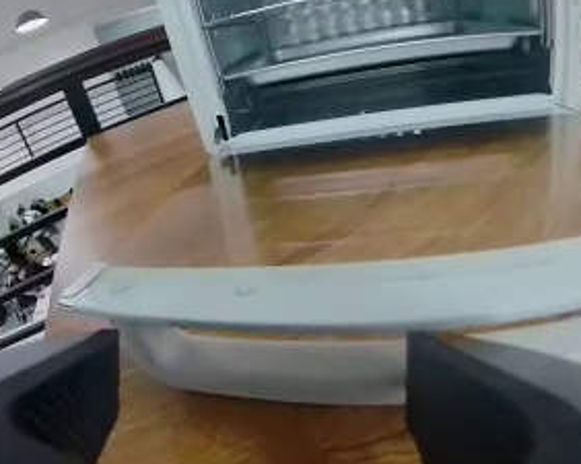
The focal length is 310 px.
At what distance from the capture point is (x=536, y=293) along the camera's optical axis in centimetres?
7.5

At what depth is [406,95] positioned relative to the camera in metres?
0.255

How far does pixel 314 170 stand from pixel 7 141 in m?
6.710

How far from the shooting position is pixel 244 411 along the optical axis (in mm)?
116

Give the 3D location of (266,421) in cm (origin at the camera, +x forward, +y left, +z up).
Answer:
(11.2, 0.8, -7.2)

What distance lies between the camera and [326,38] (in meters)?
0.407

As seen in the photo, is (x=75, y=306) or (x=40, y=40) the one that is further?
(x=40, y=40)

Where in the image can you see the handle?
[415, 291]

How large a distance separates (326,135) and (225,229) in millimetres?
121

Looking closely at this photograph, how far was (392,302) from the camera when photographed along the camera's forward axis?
83mm

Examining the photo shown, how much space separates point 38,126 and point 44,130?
0.479 feet

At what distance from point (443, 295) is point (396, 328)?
16mm

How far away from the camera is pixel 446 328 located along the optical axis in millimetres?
78

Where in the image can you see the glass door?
(454, 207)

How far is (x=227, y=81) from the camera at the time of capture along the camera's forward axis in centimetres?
26.0

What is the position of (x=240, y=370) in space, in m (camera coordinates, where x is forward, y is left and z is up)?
(0.113, 0.018, -0.052)

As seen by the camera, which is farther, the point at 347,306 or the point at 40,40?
the point at 40,40

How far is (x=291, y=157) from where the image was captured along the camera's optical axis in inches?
11.75
